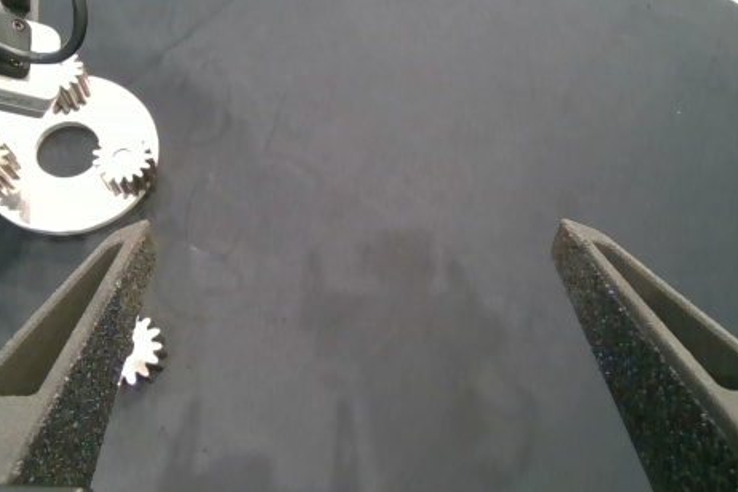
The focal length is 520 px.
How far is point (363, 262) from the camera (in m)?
0.41
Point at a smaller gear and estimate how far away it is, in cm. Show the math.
Position in the image: (126, 165)
Opposite edges: (100, 174), (156, 167)
Span in the image = √((156 − 100)² + (174 − 167)²) = 56 px
True span ≈ 4.1 cm
Distance = focal length × true span / span in the image = 520 × 4.1 / 56 = 38.1 cm
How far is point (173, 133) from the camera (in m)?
0.43
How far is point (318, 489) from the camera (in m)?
0.35
